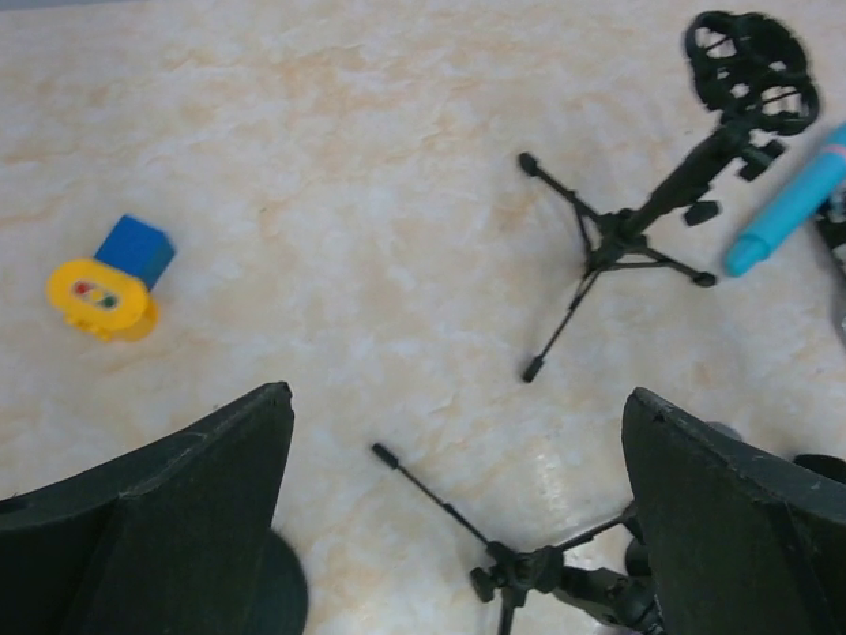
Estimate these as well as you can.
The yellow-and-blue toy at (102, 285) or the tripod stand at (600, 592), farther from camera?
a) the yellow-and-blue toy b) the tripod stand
a
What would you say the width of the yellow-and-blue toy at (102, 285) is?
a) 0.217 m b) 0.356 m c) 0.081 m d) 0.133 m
c
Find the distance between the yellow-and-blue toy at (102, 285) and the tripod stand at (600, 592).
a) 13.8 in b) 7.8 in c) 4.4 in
a
